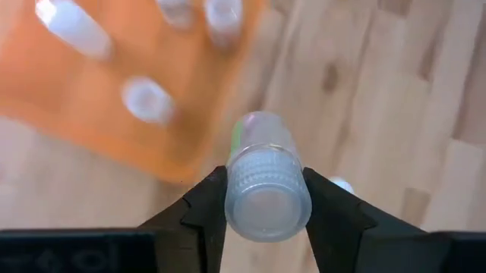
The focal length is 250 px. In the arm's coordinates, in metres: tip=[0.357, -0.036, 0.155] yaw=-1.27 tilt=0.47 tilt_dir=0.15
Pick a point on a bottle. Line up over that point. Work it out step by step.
Bottle: at (267, 202)
Going straight down, the gripper lands at: (267, 181)
Error right in the picture: about -0.004 m
Error up in the picture: about -0.005 m
Picture right, in the arm's axes = (cos(yaw), sin(yaw)) = (cos(-1.27), sin(-1.27)) = (0.296, -0.955)
Picture up, in the arm's axes = (-sin(yaw), cos(yaw)) = (0.955, 0.296)
Move = error right * picture right + error up * picture up = -0.004 * (0.296, -0.955) + (-0.005) * (0.955, 0.296) = (-0.006, 0.002) m
New position = tip + move = (0.357, -0.036) + (-0.006, 0.002) = (0.351, -0.034) m
Length of the move = sqrt((-0.006)^2 + 0.002^2) = 0.006 m
Lined up before moving (within 0.02 m)? 0.006 < 0.02, so yes
